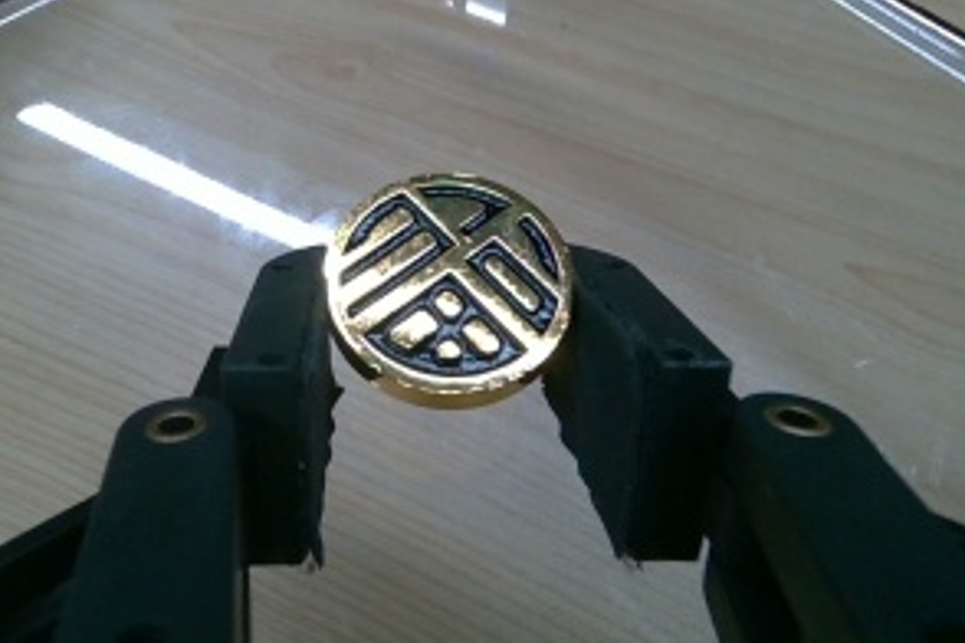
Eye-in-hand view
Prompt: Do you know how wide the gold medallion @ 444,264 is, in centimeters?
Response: 3.0 centimeters.

